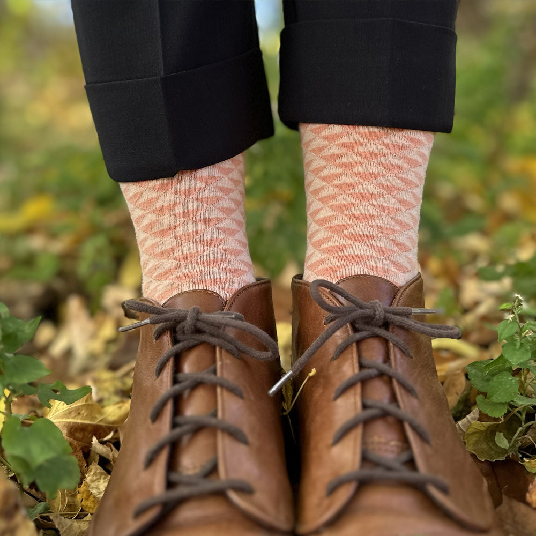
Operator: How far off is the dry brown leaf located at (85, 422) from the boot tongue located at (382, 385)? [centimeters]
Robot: approximately 30.0 cm
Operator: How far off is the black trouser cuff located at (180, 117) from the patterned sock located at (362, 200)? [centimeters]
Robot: approximately 17.6 cm
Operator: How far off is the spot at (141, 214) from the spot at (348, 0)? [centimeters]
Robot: approximately 26.2 cm
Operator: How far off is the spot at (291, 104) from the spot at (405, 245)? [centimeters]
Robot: approximately 16.8 cm
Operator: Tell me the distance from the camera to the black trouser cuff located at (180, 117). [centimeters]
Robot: approximately 71.6 cm
